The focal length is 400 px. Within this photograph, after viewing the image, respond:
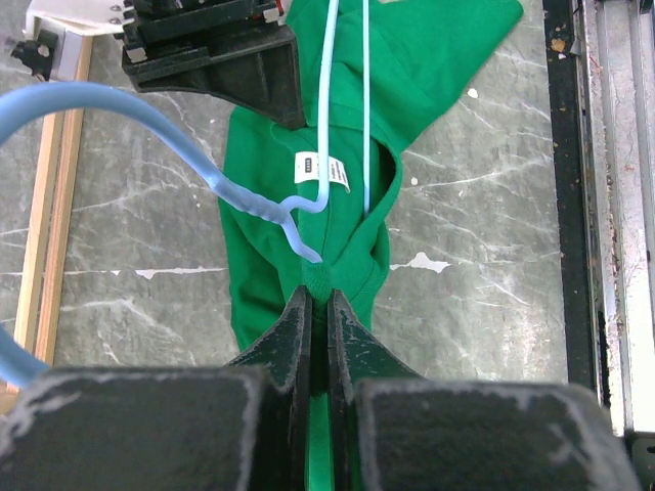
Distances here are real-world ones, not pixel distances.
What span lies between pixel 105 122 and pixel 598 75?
52.1cm

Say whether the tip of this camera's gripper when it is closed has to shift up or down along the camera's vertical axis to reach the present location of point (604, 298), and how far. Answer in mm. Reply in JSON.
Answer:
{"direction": "down", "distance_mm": 28}

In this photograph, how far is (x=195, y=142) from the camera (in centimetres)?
43.4

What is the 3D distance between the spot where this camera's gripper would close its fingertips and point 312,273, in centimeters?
1.8

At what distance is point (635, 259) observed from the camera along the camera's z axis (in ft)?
1.21

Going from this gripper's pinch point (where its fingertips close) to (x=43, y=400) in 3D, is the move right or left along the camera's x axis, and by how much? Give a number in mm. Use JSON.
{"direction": "left", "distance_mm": 25}

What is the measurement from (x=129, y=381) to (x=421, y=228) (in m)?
0.38

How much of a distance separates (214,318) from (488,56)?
1.264 feet

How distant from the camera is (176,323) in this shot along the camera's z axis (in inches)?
16.53

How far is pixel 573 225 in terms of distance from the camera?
0.39 metres

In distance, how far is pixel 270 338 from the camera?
3.85 inches

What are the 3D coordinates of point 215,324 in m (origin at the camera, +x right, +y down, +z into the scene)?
(-0.115, 0.079, 0.414)

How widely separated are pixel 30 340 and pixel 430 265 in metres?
0.41

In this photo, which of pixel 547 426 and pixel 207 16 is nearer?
pixel 547 426

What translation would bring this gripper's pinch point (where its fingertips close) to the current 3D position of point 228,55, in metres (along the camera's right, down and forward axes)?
(-0.059, -0.133, 0.086)

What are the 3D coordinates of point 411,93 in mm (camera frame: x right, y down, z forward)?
(77, -140, 361)

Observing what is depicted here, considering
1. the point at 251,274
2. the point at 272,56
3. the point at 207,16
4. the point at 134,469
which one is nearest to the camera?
the point at 134,469

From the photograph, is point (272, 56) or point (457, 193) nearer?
point (272, 56)

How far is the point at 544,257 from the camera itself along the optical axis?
1.241ft

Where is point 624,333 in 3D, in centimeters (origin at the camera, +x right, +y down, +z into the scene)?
(27.3, 7.9, 36.3)

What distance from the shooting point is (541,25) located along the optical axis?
39.7cm

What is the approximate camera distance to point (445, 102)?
1.260 ft

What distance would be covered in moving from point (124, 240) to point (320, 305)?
1.242 feet

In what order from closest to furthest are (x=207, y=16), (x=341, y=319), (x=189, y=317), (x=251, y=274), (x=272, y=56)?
(x=341, y=319)
(x=207, y=16)
(x=272, y=56)
(x=251, y=274)
(x=189, y=317)

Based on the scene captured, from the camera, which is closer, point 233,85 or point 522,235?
point 233,85

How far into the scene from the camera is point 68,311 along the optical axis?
0.44 m

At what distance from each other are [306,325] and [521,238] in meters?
0.34
